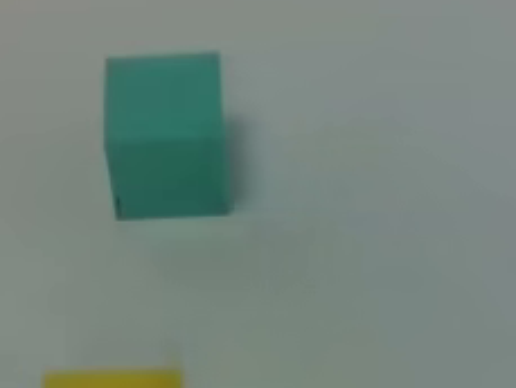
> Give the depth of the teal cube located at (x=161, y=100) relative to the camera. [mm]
Depth: 439 mm.
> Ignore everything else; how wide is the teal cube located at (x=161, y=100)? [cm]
Around 3.7 cm across.
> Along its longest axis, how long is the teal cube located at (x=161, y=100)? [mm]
About 53 mm, I think.
